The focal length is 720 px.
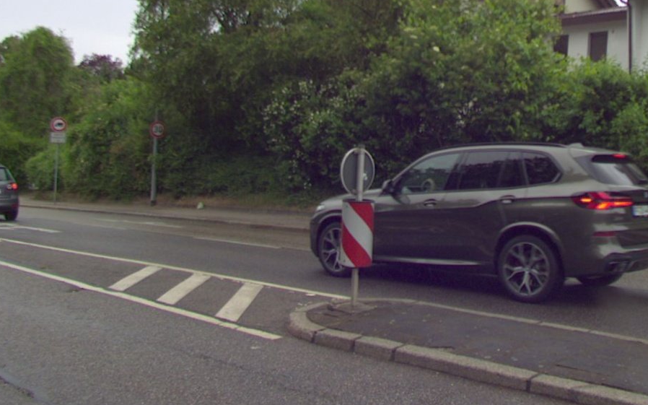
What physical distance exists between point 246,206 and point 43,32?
33.0m

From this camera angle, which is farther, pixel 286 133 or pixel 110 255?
pixel 286 133

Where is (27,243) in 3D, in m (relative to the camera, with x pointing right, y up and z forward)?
(-5.83, -0.76, 15.25)

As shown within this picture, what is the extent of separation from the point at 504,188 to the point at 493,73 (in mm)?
6675

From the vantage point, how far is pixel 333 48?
2078 centimetres

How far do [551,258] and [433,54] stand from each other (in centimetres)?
1023

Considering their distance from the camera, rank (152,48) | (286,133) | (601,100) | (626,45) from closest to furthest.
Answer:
(601,100) < (286,133) < (152,48) < (626,45)

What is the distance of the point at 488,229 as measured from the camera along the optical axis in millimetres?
8065

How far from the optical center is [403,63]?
17.0 metres

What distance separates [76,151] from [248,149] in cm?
928

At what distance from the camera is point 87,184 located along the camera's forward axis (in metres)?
32.2

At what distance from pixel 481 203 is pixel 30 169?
1331 inches

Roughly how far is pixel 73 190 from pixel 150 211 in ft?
29.1

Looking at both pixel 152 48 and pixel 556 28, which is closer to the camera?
pixel 556 28

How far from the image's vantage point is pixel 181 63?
76.0ft

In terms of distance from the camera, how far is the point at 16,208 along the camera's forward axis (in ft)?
67.3

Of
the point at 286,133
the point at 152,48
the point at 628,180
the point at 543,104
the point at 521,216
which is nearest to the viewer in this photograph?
the point at 628,180

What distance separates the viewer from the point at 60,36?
52159mm

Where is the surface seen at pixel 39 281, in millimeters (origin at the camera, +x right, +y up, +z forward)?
(-3622, -958, 9909)

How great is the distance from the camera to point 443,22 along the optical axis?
17.7 meters

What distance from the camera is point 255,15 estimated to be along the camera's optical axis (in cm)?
2271

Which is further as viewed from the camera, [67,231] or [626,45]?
[626,45]

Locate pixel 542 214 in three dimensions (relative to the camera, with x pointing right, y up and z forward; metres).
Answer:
(2.36, -0.13, 7.60)
